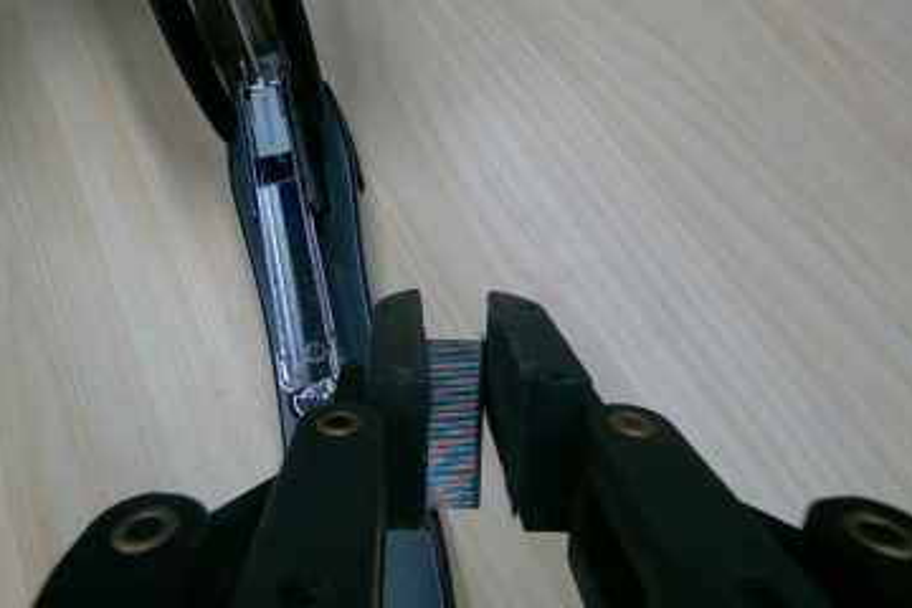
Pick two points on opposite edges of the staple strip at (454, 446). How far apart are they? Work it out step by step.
Actual span ≈ 3.0 cm
Edge pixels: (453, 508), (456, 341)
Span in the image = √((456 − 453)² + (508 − 341)²) = 167 px
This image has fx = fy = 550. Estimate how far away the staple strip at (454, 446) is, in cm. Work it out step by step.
Depth = focal length × actual span ÷ span in the image = 550 × 3.0 ÷ 167 = 9.9 cm
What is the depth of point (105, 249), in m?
0.235
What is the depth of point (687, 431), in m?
0.193
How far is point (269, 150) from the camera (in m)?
0.195
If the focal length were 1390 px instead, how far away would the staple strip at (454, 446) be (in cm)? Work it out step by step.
Depth = focal length × actual span ÷ span in the image = 1390 × 3.0 ÷ 167 = 25.0 cm
